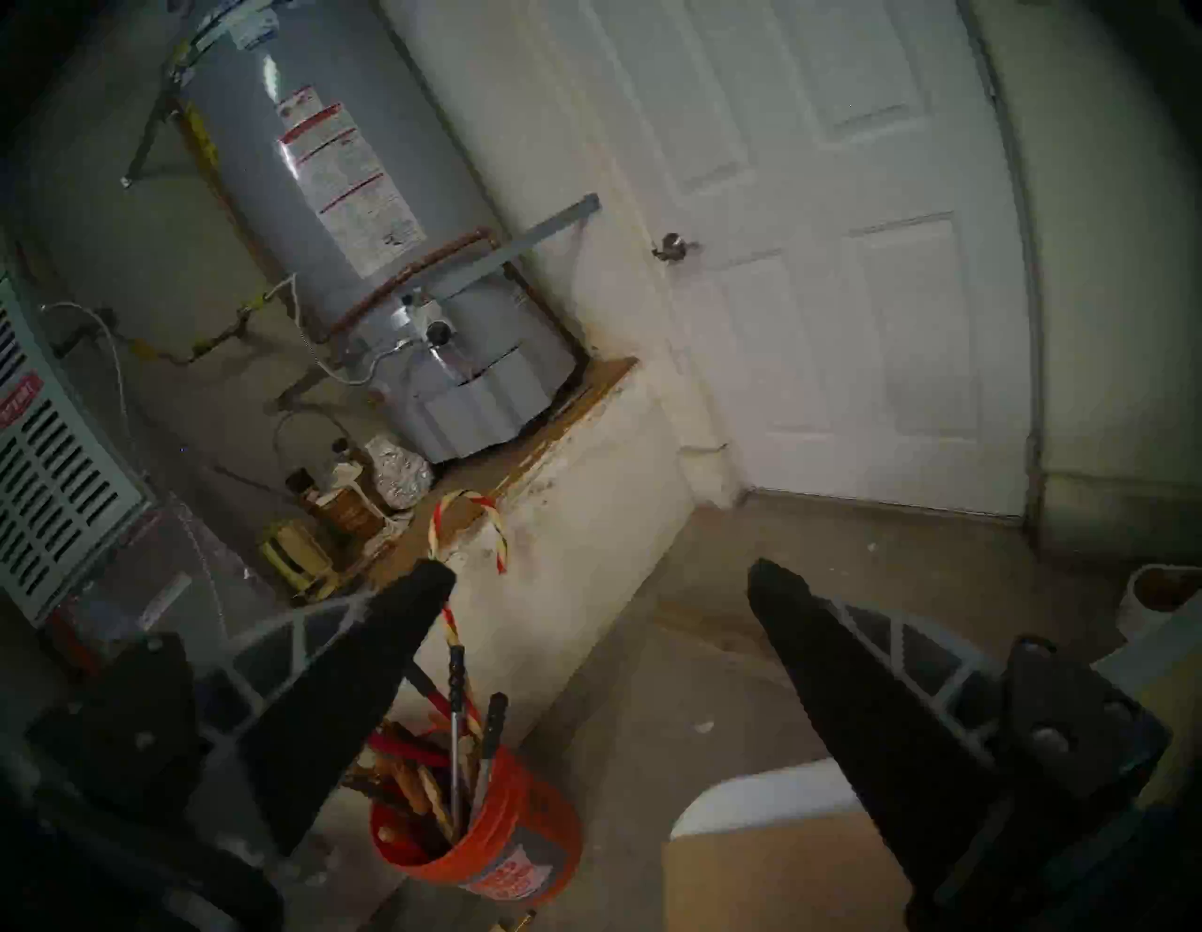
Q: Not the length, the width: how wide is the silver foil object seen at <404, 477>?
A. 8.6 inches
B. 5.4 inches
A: B
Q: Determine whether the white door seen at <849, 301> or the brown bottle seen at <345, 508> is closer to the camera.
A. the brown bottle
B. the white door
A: B
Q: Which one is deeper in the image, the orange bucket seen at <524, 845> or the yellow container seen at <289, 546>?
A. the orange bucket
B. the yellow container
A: B
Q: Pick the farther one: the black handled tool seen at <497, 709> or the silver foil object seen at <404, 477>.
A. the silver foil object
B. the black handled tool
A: A
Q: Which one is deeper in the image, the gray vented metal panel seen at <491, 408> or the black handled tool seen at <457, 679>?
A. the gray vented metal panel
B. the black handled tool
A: A
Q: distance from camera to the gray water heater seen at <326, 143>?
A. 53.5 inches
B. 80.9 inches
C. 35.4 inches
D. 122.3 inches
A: C
